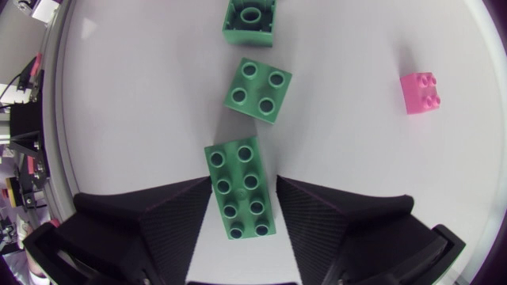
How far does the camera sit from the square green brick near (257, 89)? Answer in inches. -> 3.9 inches
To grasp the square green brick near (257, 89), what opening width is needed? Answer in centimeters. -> 3.0 centimeters
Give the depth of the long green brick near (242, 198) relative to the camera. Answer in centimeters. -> 9.9 centimeters
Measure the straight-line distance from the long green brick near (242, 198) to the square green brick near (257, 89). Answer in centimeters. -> 6.2 centimeters
